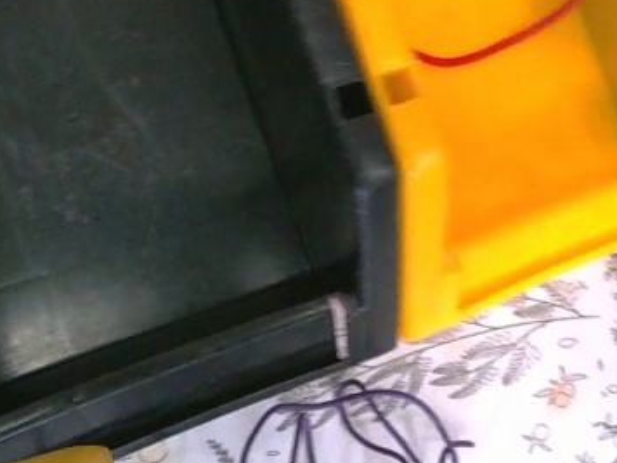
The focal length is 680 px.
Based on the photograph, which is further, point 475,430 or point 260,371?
point 475,430

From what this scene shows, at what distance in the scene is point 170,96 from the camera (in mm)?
202

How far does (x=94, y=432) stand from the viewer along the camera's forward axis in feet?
0.52

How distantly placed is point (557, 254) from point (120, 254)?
12.2 centimetres

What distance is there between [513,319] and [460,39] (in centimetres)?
9.4

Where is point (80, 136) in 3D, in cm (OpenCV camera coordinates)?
(-6.3, -2.7, 19.7)

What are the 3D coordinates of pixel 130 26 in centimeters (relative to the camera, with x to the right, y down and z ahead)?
(-5.1, -6.0, 20.2)

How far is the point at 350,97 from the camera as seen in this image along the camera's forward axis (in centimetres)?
13.1

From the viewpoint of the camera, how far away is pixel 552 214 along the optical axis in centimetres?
17.1

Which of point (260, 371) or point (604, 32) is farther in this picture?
point (604, 32)

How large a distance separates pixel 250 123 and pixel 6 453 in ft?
0.35

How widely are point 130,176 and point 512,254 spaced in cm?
10.9

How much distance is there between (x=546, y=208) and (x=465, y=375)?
6.6 cm

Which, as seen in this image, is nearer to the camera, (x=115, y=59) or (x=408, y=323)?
(x=408, y=323)

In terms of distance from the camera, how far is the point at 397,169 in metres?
0.13

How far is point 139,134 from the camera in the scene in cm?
19.9

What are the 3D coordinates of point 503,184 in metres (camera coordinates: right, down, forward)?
(0.064, -0.015, 0.216)

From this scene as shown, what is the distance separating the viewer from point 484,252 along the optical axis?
168mm

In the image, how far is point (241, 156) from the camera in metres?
0.20

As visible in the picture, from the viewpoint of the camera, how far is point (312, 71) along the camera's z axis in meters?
0.13

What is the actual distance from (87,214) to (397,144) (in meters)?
0.10
